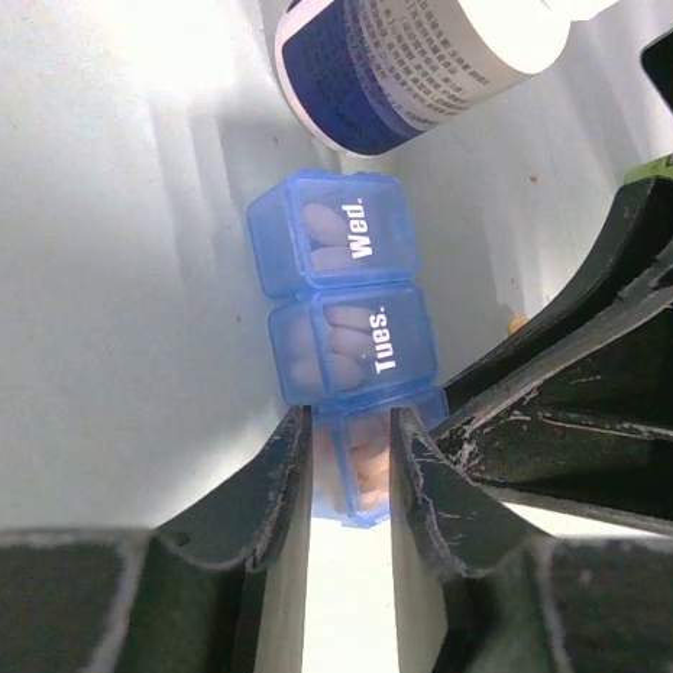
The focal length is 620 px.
What's the distance from my viewpoint to the bottle (cm)? No need to be exact. Don't use digits.
Fifteen centimetres
Along the line the hand is pointing, how far ahead of the fingertips does the box near column 329, row 225 lie (cm)? No need to be exact. Don't use digits.
Four centimetres
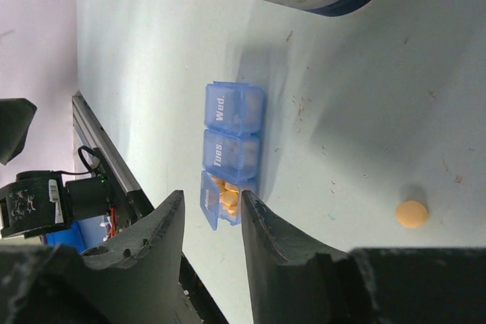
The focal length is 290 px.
What's the distance from my viewpoint to the blue pill box near column 229, row 151 (cm)? No need to be exact. Don't use digits.
Seventeen centimetres
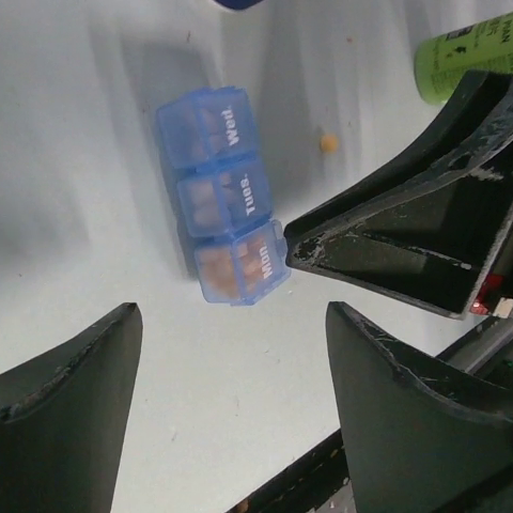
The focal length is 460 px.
What's the distance from my viewpoint to the green bottle (cm)? No need to be exact. Don't use digits.
Thirty centimetres
